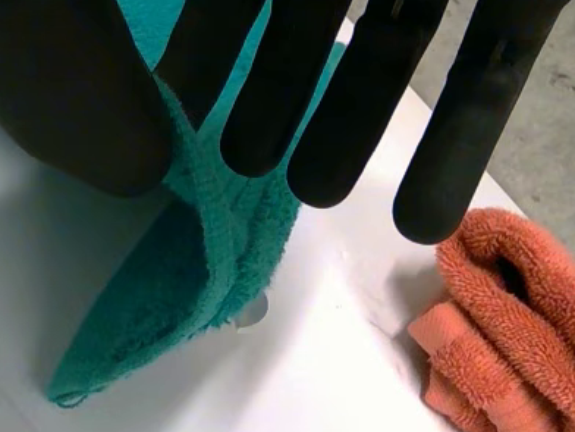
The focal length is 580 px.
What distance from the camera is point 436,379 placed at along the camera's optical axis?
0.833 feet

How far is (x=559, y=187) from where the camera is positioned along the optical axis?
2.008 ft

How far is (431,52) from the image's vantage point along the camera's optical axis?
61.0cm

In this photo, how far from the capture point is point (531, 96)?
59.2cm

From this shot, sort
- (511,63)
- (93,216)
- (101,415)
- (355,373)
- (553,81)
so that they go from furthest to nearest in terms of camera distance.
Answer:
(553,81), (355,373), (93,216), (101,415), (511,63)

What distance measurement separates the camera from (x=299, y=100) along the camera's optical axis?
137 mm

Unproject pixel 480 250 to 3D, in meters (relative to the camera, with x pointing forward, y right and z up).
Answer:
(0.254, 0.082, -0.015)

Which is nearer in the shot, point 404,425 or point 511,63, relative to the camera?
point 511,63

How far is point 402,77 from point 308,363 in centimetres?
12.5

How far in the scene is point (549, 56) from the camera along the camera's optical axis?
57.6 centimetres

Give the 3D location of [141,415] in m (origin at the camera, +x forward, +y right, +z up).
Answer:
(0.159, -0.041, -0.056)

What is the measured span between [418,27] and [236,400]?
12.4cm

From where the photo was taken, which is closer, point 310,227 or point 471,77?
point 471,77

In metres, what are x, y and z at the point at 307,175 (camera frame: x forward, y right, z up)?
(0.132, 0.004, 0.009)

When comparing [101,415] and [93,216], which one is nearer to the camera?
[101,415]

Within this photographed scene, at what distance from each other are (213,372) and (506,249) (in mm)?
137

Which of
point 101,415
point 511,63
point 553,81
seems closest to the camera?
point 511,63

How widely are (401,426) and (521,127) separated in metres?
0.451

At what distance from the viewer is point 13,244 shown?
0.159 metres

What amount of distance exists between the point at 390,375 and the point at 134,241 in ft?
0.419

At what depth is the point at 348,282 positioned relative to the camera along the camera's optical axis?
0.894ft

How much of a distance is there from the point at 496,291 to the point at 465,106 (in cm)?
14.7

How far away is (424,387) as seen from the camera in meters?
0.263
